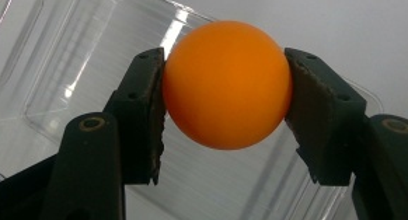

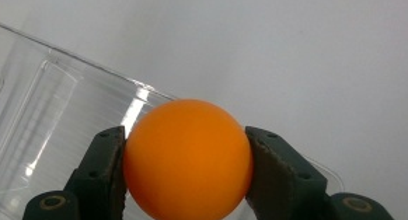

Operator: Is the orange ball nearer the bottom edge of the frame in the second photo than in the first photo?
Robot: Yes.
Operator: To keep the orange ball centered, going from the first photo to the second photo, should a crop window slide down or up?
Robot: Down.
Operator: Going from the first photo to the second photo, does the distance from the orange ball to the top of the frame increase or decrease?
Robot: Increase.
